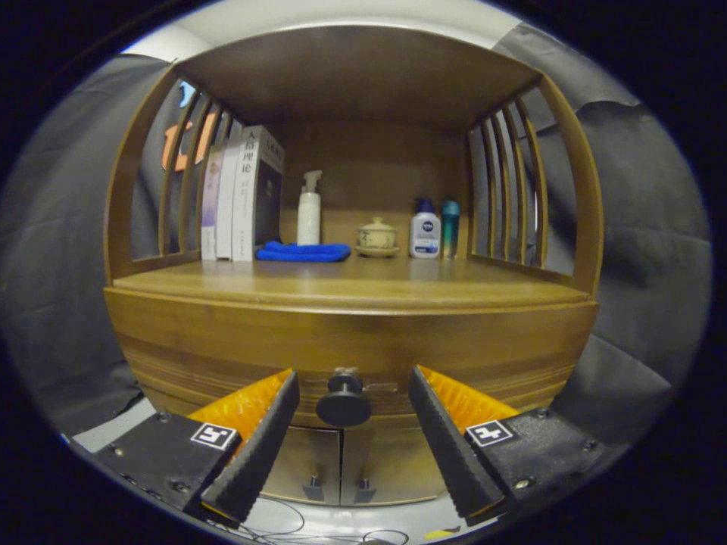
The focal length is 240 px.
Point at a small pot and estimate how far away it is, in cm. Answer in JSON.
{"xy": [375, 235], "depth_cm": 42.6}
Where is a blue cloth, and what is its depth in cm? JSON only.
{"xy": [319, 252], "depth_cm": 36.5}
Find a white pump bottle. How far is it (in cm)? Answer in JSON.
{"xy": [308, 209], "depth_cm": 44.8}
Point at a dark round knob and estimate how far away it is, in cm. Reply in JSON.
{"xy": [342, 406], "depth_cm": 12.3}
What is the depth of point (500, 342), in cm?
16.6
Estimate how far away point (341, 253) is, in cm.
37.4
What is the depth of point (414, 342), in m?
0.166
